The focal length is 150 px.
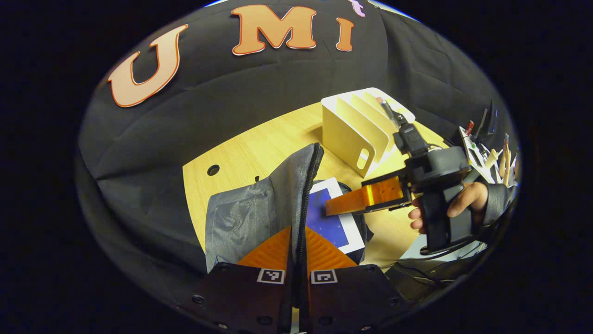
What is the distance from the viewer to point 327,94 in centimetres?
72.4

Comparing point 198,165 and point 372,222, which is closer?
point 372,222

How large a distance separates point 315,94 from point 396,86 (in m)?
0.528

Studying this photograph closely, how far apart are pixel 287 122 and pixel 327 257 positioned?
0.655 m

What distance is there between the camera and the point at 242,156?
52.5 centimetres

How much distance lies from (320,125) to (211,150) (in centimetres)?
49.4

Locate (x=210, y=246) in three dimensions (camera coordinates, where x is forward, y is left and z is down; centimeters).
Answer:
(28.6, 22.0, 22.6)

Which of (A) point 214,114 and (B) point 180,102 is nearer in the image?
(B) point 180,102

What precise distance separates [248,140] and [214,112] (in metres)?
0.196

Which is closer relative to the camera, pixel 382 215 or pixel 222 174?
pixel 382 215

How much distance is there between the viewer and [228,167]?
496 mm

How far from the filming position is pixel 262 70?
1.432ft

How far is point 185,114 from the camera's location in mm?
382

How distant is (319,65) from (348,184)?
0.621 m

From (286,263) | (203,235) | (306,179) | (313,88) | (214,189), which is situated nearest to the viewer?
(286,263)

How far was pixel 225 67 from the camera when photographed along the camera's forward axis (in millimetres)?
341

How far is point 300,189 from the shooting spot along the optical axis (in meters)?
0.132

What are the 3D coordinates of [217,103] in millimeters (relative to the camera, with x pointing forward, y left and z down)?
(440, 288, -273)

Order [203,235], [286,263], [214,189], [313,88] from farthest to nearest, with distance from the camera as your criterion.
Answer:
[313,88], [214,189], [203,235], [286,263]

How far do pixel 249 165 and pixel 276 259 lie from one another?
444 millimetres

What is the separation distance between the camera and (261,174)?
46.2cm

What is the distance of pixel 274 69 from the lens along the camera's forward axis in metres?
0.460

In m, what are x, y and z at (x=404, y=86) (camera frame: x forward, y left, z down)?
(0.595, -0.679, -0.583)
